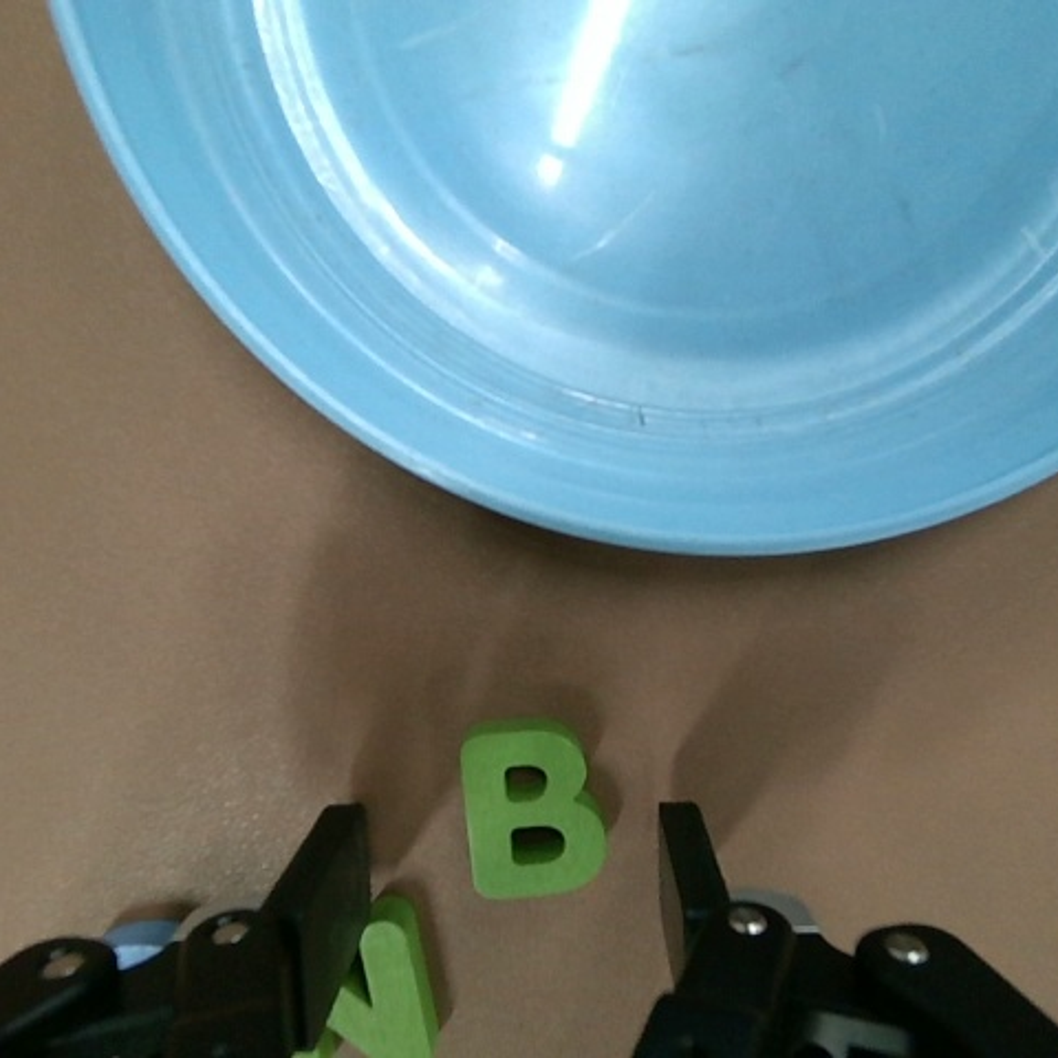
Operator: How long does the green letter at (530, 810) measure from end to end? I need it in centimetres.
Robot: It measures roughly 3.2 cm.
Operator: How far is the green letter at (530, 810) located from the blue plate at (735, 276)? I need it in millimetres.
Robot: It's about 99 mm.
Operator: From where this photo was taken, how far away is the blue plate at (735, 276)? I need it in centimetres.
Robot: Maybe 14.4 cm.
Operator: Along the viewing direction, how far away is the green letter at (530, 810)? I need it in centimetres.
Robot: Estimated at 15.0 cm.
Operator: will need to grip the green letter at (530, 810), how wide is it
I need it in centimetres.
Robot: Looks like 2.3 cm.
